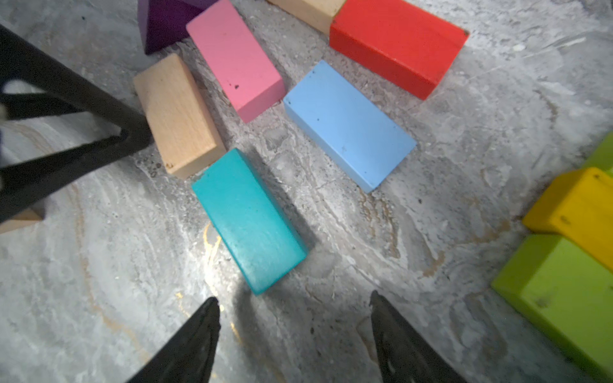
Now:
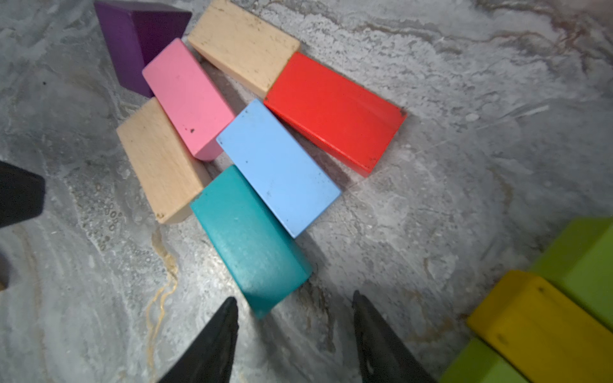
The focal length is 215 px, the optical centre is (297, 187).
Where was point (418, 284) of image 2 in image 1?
[476, 192]
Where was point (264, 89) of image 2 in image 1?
[331, 14]
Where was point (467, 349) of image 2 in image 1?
[525, 244]
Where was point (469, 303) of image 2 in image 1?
[523, 206]
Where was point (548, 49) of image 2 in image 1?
out of view
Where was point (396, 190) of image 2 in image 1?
[452, 111]
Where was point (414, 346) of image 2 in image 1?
[474, 247]
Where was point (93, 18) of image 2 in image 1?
out of view
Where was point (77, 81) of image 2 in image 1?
[121, 14]
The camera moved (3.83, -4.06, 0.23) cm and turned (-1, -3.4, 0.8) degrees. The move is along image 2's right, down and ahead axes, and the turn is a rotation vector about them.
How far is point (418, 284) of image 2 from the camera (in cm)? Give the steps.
Match in image 1: (476, 192)
Lens distortion: small, but non-square pixels can throw off triangulation
Depth by eye ≈ 9.5 cm
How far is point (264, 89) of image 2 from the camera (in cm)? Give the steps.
Match in image 1: (331, 14)
Lens distortion: small, but non-square pixels can throw off triangulation
Depth by eye ≈ 10.5 cm
